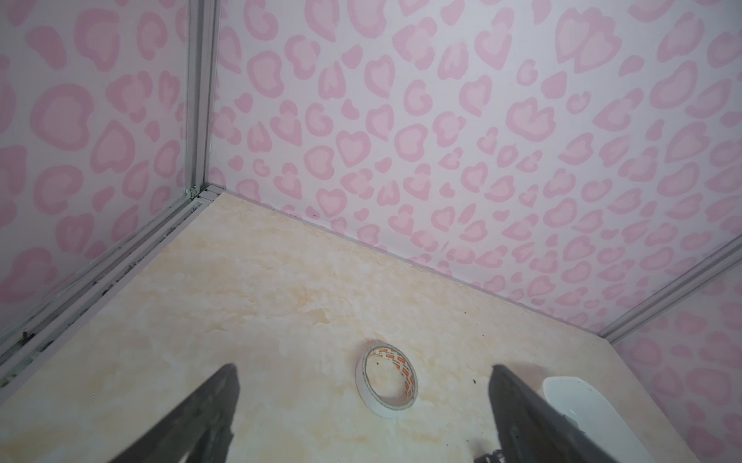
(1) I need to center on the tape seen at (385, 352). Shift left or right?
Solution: right
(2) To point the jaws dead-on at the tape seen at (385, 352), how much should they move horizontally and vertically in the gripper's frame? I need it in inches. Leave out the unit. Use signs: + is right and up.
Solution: [1.7, -10.4]
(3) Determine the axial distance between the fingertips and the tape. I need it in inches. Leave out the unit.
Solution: 9.0
